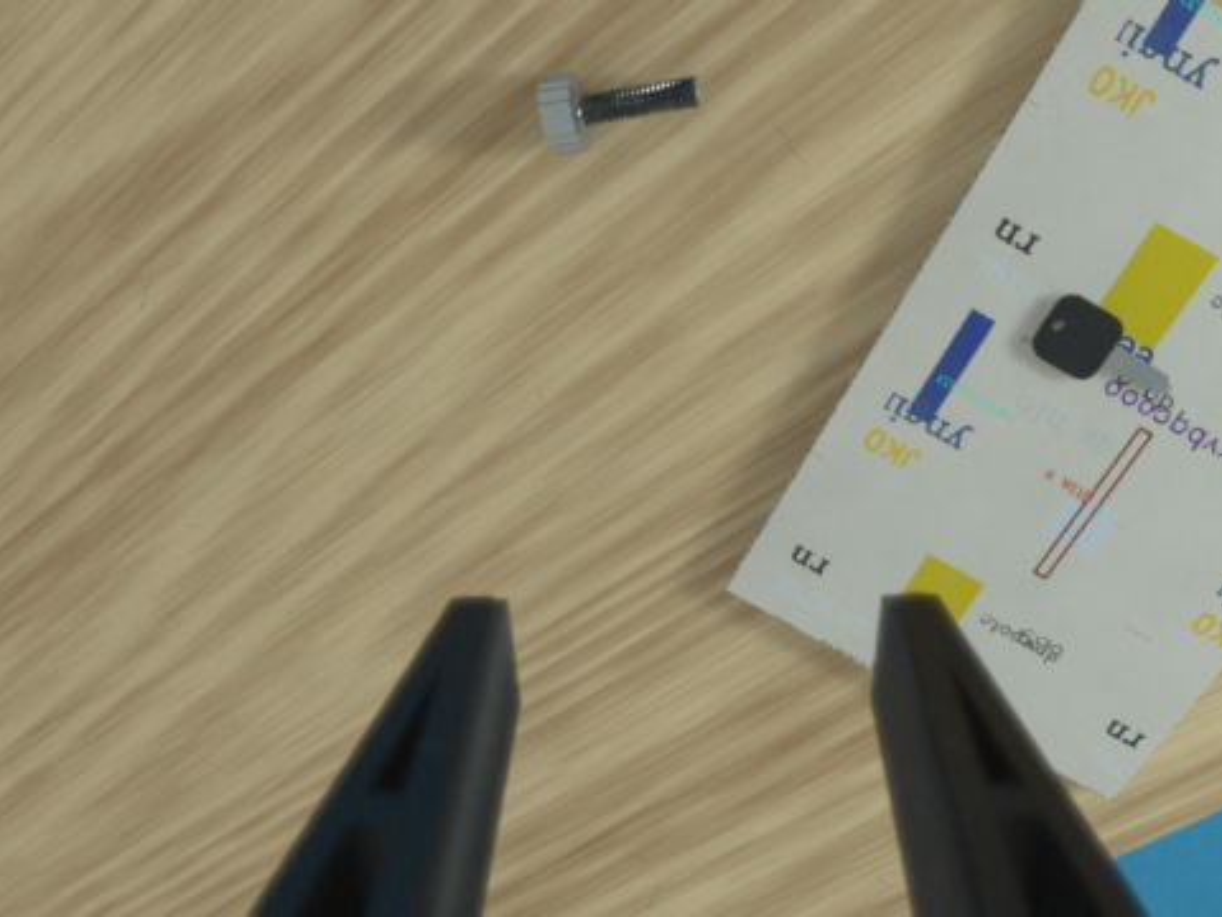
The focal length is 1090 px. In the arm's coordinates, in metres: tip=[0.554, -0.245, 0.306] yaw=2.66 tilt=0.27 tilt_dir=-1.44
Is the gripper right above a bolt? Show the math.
Bolt: at (599, 108)
Going straight down, the gripper lands at: (822, 241)
Offset right in the image ≈ -0.069 m
Offset up in the image ≈ 0.041 m
Image right, in the arm's axes = (cos(yaw), sin(yaw)) = (cos(2.66), sin(2.66)) = (-0.886, 0.463)
Image up, in the arm's axes = (-sin(yaw), cos(yaw)) = (-0.463, -0.886)
Move = offset right * image right + offset up * image up = -0.069 * (-0.886, 0.463) + 0.041 * (-0.463, -0.886) = (0.042, -0.068) m
New position = tip + move = (0.554, -0.245) + (0.042, -0.068) = (0.596, -0.313) m
Length of the move = sqrt(0.042^2 + (-0.068)^2) = 0.080 m
Lined up (within 0.02 m)? 0.080 >= 0.02, so no
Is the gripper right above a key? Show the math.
Key: at (1090, 345)
Going straight down, the gripper lands at: (822, 241)
Offset right in the image ≈ 0.083 m
Offset up in the image ≈ -0.028 m
Image right, in the arm's axes = (cos(yaw), sin(yaw)) = (cos(2.66), sin(2.66)) = (-0.886, 0.463)
Image up, in the arm's axes = (-sin(yaw), cos(yaw)) = (-0.463, -0.886)
Move = offset right * image right + offset up * image up = 0.083 * (-0.886, 0.463) + (-0.028) * (-0.463, -0.886) = (-0.061, 0.063) m
New position = tip + move = (0.554, -0.245) + (-0.061, 0.063) = (0.493, -0.182) m
Length of the move = sqrt((-0.061)^2 + 0.063^2) = 0.088 m
Lined up (within 0.02 m)? 0.088 >= 0.02, so no
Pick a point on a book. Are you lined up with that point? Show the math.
Book: at (1218, 278)
Going straight down, the gripper lands at: (822, 241)
Offset right in the image ≈ 0.119 m
Offset up in the image ≈ -0.007 m
Image right, in the arm's axes = (cos(yaw), sin(yaw)) = (cos(2.66), sin(2.66)) = (-0.886, 0.463)
Image up, in the arm's axes = (-sin(yaw), cos(yaw)) = (-0.463, -0.886)
Move = offset right * image right + offset up * image up = 0.119 * (-0.886, 0.463) + (-0.007) * (-0.463, -0.886) = (-0.102, 0.061) m
New position = tip + move = (0.554, -0.245) + (-0.102, 0.061) = (0.452, -0.184) m
Length of the move = sqrt((-0.102)^2 + 0.061^2) = 0.119 m
Lined up (within 0.02 m)? 0.119 >= 0.02, so no
